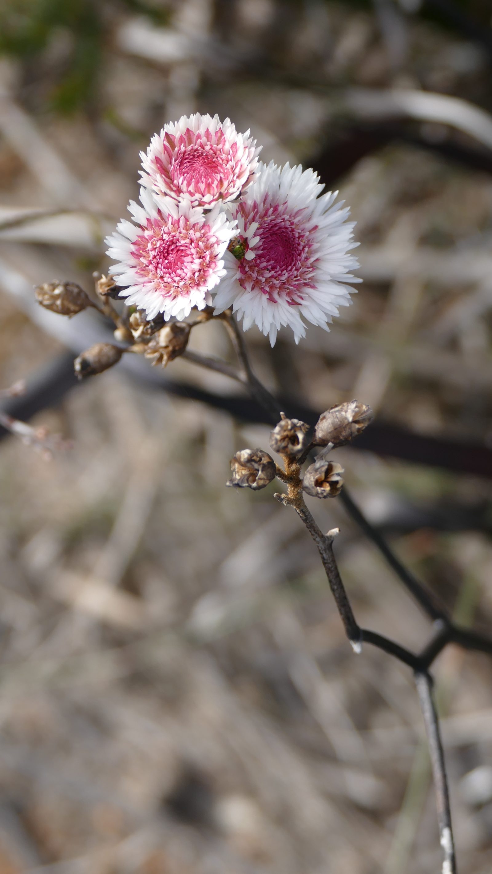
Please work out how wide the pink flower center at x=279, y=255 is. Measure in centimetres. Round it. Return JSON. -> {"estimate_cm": 1}
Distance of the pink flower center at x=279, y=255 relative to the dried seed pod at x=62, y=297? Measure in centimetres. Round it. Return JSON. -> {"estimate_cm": 3}
